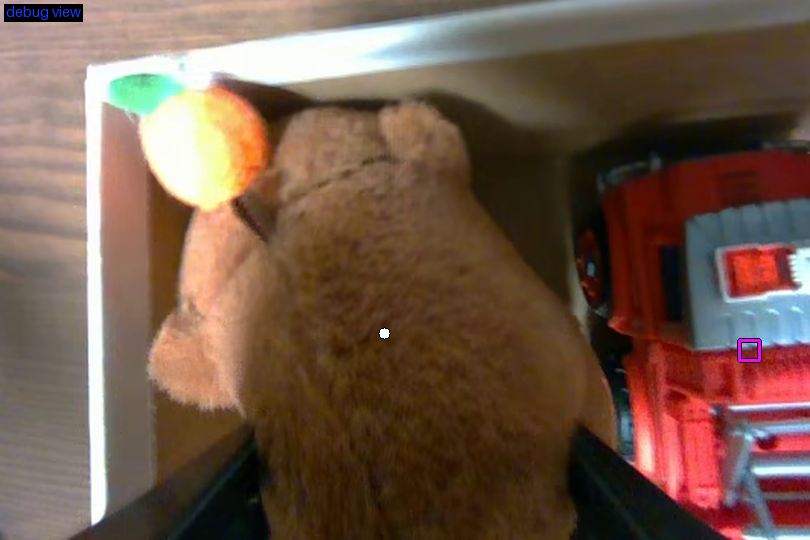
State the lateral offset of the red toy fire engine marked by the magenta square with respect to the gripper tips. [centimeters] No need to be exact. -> right by 7 centimetres
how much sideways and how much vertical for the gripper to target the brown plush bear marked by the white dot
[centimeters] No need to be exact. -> left by 0 centimetres; up by 3 centimetres
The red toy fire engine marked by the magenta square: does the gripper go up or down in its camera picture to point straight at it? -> up
